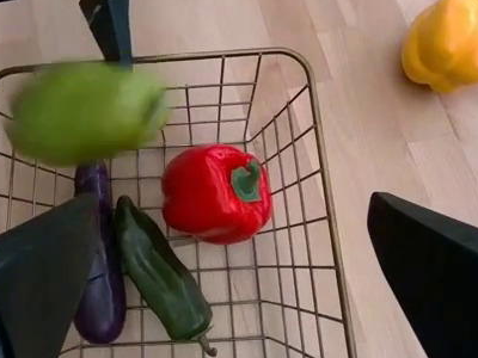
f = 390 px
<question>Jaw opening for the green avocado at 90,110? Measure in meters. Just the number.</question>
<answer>0.051</answer>
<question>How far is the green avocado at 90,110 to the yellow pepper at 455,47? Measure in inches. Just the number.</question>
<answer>11.9</answer>
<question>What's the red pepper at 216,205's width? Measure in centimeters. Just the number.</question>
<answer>7.9</answer>
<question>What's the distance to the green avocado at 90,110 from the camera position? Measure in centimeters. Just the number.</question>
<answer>19.4</answer>
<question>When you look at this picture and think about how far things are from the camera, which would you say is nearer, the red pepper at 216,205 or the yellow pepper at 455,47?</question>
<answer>red pepper</answer>
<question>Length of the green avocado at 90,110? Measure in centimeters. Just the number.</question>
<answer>8.1</answer>
